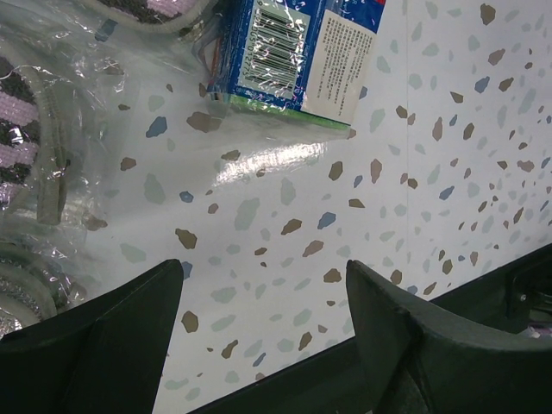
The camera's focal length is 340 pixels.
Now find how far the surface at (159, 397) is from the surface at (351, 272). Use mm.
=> 227 millimetres
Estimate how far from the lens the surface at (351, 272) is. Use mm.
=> 138 millimetres
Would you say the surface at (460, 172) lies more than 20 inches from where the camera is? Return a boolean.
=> False
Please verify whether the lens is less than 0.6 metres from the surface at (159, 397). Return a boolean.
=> True
